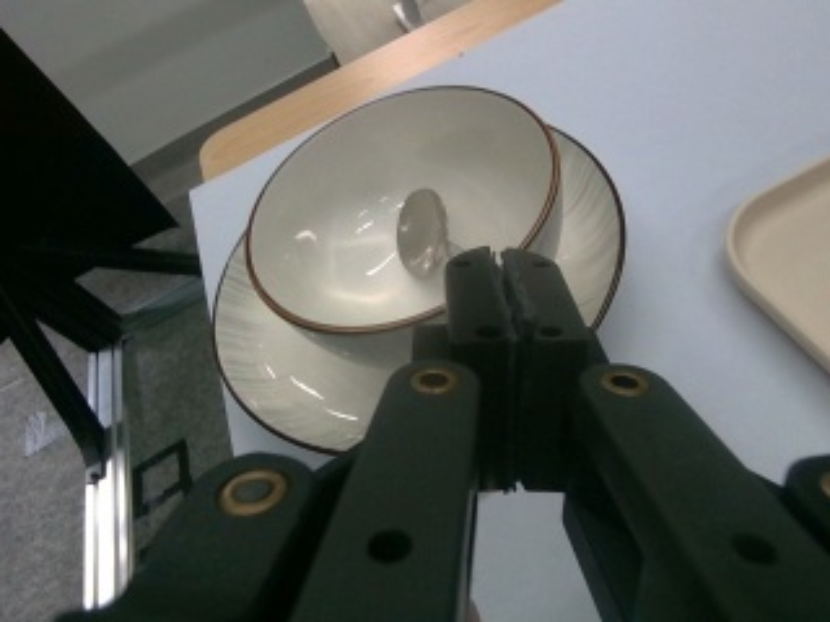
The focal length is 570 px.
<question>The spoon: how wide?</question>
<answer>2 cm</answer>
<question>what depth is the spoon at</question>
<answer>23 cm</answer>
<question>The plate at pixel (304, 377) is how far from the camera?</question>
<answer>23 cm</answer>
